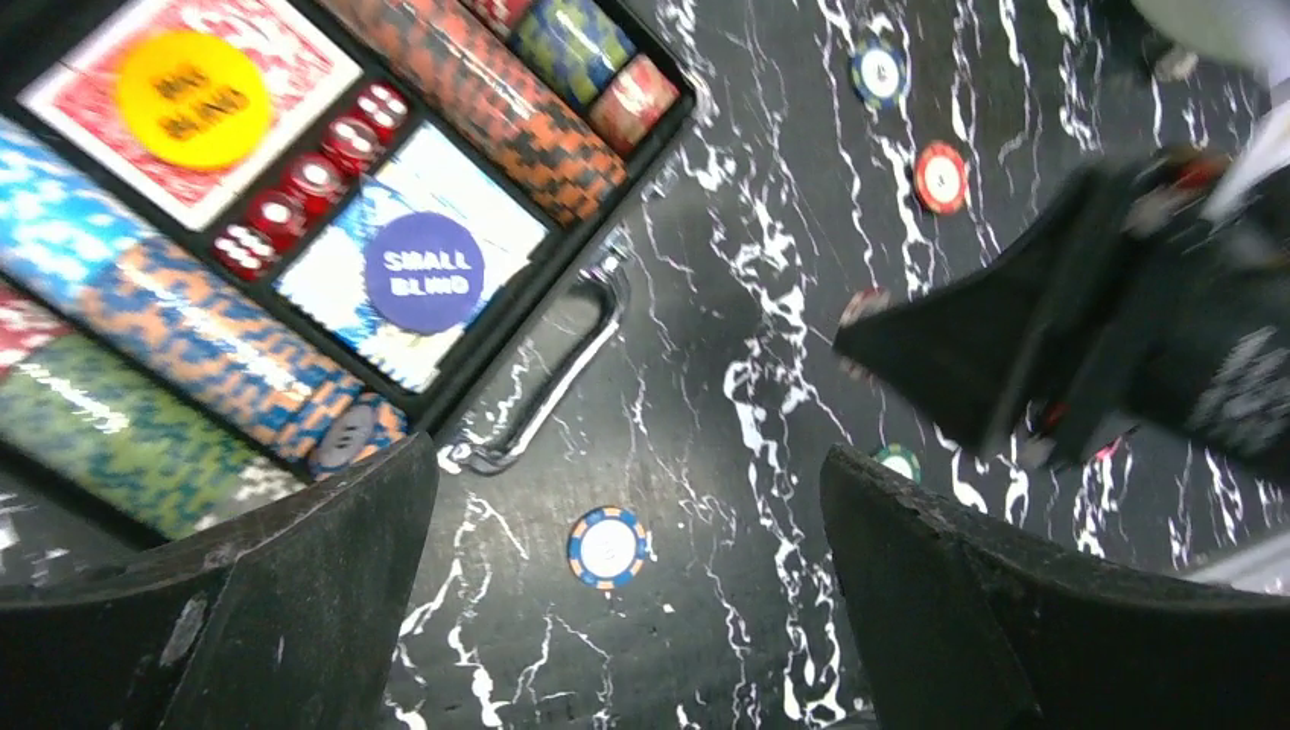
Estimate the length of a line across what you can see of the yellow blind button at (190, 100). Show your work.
Actual span ≈ 4.8 cm
Edges: (129, 131), (255, 68)
Apparent span = sqrt((255 - 129)^2 + (131 - 68)^2) = 141 px
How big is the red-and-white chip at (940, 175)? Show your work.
Actual span ≈ 4.4 cm
Edges: (940, 142), (940, 213)
Apparent span = 213 - 142 = 71 px
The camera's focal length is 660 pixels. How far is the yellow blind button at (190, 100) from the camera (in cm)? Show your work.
Distance = focal length * actual span / apparent span = 660 * 4.8 / 141 = 22.5 cm
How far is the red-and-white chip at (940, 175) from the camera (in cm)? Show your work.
Distance = focal length * actual span / apparent span = 660 * 4.4 / 71 = 40.9 cm
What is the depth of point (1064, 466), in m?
0.199
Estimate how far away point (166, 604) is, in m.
0.063
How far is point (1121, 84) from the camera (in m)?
0.463
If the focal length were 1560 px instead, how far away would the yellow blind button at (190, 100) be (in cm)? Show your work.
Distance = focal length * actual span / apparent span = 1560 * 4.8 / 141 = 53.1 cm
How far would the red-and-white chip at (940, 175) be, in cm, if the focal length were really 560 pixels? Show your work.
Distance = focal length * actual span / apparent span = 560 * 4.4 / 71 = 34.7 cm
